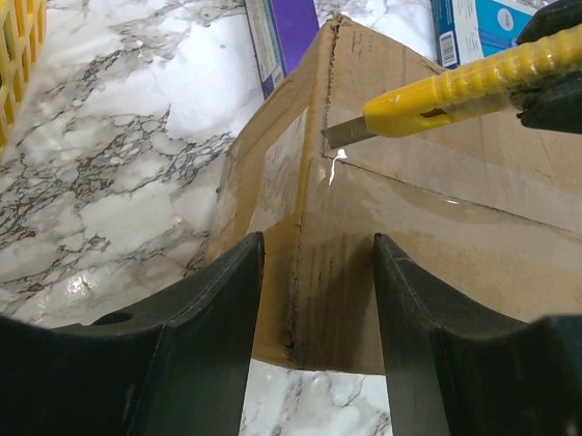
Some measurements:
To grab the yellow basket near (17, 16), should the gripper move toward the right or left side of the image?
left
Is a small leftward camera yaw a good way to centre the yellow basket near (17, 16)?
yes
